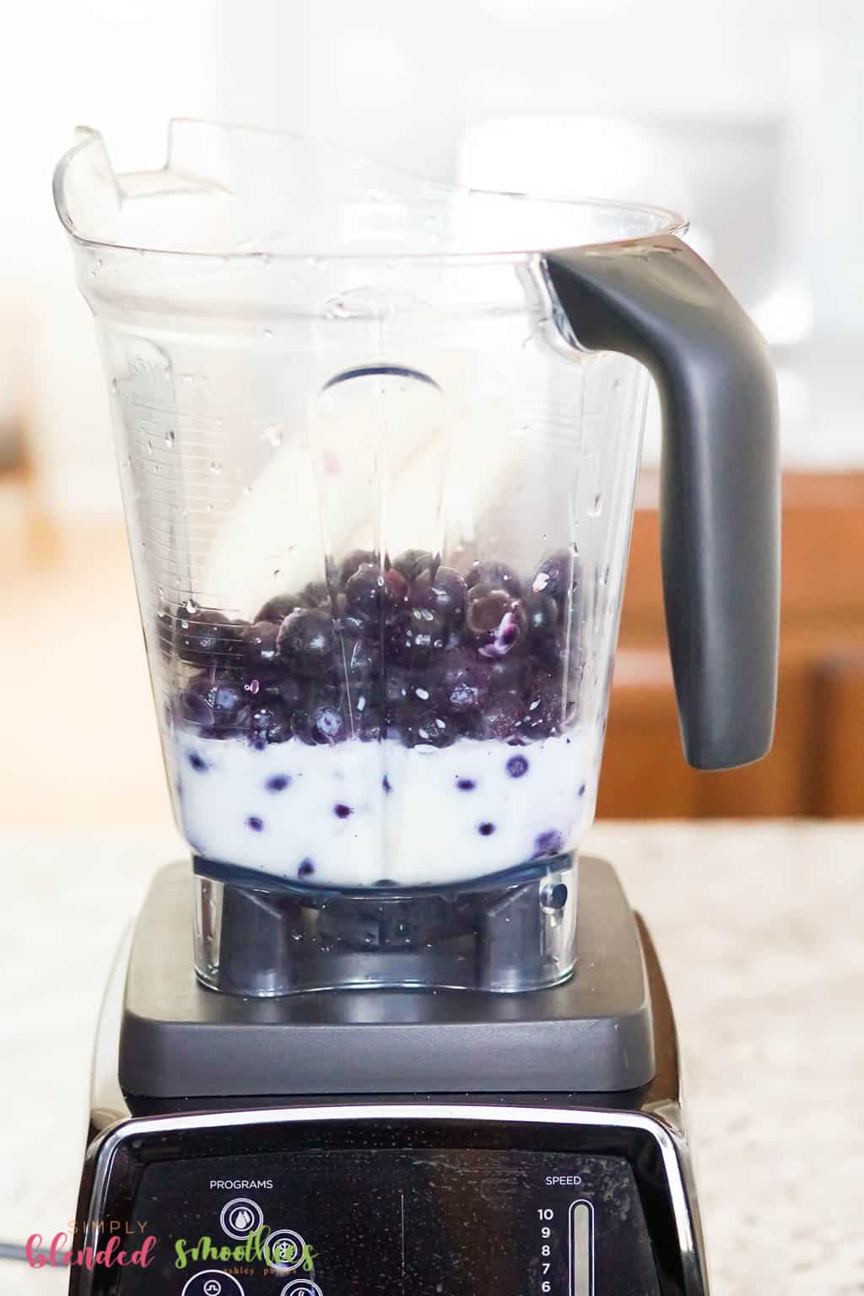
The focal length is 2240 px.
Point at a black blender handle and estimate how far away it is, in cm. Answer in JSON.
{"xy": [701, 476], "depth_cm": 61.7}
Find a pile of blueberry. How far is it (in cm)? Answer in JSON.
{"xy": [387, 655], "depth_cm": 66.0}
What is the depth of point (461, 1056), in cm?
67.0
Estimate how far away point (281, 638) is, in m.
0.663
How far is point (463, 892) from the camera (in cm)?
68.6
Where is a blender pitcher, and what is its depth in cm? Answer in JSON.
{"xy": [411, 537], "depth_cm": 66.1}
